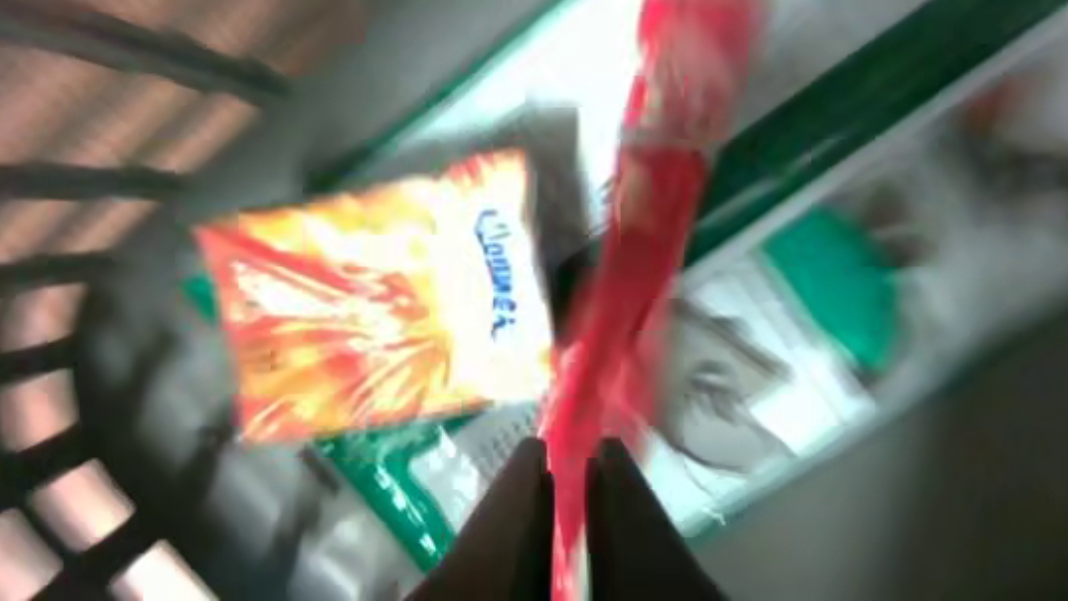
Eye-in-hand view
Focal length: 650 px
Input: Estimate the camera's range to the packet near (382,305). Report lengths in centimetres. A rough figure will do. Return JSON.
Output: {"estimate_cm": 14}
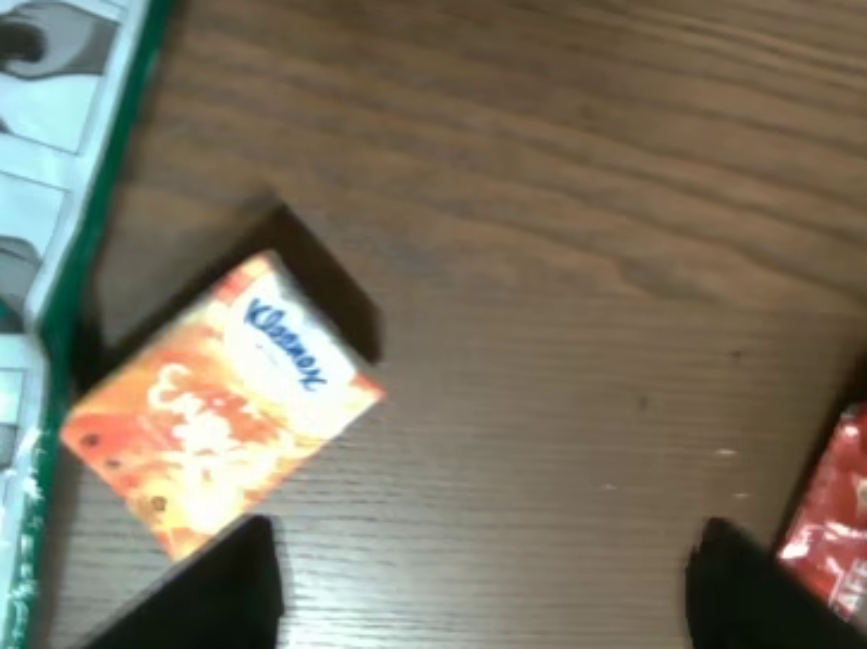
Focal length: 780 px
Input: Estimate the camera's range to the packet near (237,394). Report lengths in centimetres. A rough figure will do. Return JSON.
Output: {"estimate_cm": 20}
